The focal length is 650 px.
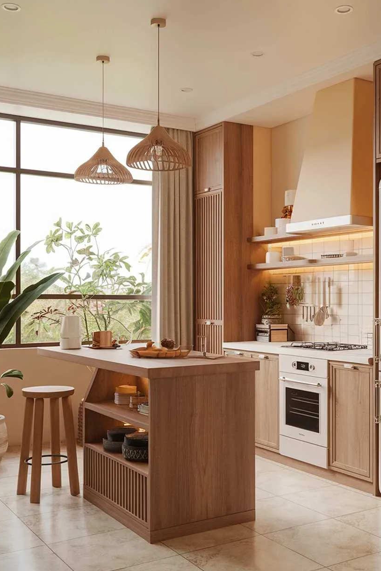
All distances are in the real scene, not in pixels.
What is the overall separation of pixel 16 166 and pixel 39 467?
288cm

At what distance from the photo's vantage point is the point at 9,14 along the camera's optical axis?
3.97 meters

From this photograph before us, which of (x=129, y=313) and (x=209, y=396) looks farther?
(x=129, y=313)

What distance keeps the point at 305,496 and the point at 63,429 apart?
259cm

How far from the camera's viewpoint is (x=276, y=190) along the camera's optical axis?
6127 mm

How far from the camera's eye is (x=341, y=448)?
177 inches

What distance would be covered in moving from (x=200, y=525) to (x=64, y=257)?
3415mm

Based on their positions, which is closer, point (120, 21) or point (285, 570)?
point (285, 570)

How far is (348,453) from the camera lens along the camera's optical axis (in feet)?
14.5

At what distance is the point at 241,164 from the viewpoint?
19.8ft

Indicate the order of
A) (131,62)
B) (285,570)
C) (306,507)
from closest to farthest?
1. (285,570)
2. (306,507)
3. (131,62)

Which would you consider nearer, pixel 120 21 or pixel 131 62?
pixel 120 21

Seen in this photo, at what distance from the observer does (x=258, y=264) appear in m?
5.89

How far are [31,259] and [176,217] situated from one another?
1592mm

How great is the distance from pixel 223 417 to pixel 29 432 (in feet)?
4.90

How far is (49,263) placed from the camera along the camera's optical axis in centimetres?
648

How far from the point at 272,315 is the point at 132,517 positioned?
2.81 metres

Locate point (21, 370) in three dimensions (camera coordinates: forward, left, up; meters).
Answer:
(5.73, 1.49, -0.75)

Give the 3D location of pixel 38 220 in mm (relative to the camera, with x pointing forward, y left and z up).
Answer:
(6157, 1446, 621)

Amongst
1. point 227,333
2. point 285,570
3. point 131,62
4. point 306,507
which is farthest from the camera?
point 227,333

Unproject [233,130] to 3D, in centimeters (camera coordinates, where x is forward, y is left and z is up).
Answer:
(599, -39, 144)

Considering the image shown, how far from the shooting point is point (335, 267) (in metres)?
5.38

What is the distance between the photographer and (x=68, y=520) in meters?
3.70
